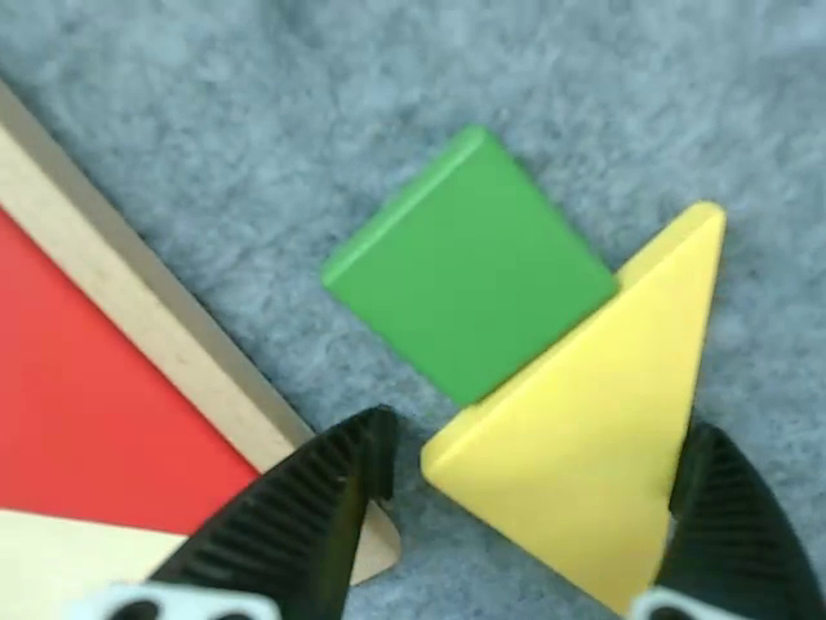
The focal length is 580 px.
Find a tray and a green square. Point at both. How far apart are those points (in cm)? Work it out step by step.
Tray: pixel (168, 342), depth ≈ 9.8 cm
Green square: pixel (471, 265), depth ≈ 9.1 cm
Offset in the image plane ≈ 5.2 cm
Depth offset = 9.8 - 9.1 = 0.7 cm
Distance = sqrt(offset in the image plane^2 + depth offset^2) = sqrt(5.2^2 + 0.7^2) = 5.2 cm
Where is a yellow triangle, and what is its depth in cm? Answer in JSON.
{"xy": [594, 433], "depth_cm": 10.5}
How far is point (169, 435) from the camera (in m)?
0.11
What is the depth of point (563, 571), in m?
0.12
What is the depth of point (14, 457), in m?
0.11
